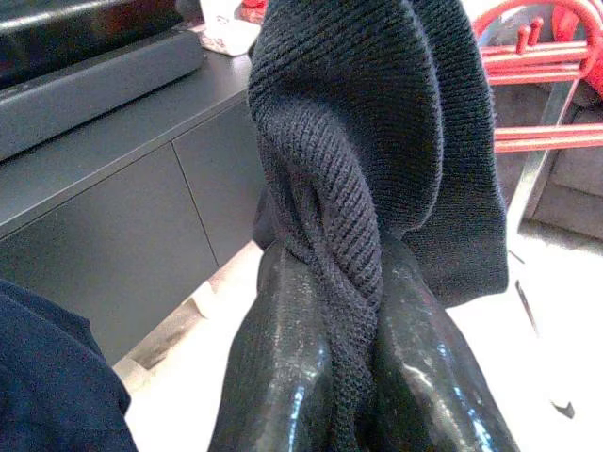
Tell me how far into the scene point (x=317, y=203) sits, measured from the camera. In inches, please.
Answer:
~2.7 inches.
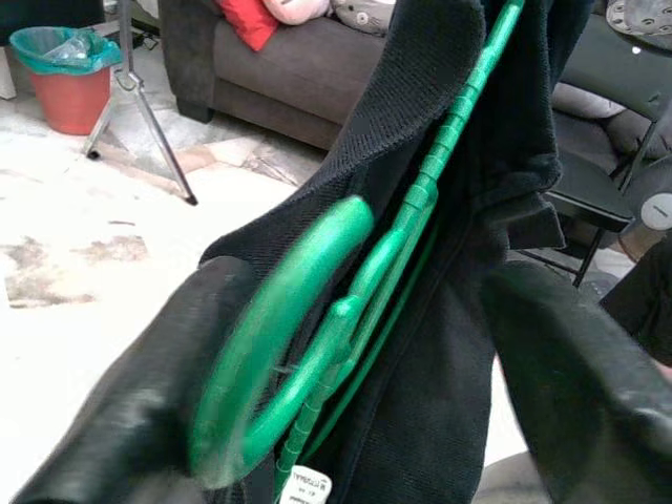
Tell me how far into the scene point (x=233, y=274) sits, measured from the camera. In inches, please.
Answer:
~3.3 inches.
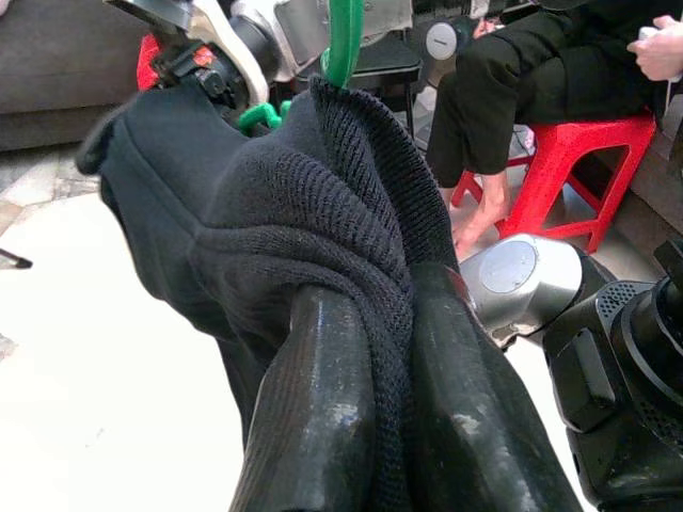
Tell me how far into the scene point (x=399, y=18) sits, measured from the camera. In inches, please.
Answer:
~11.1 inches.
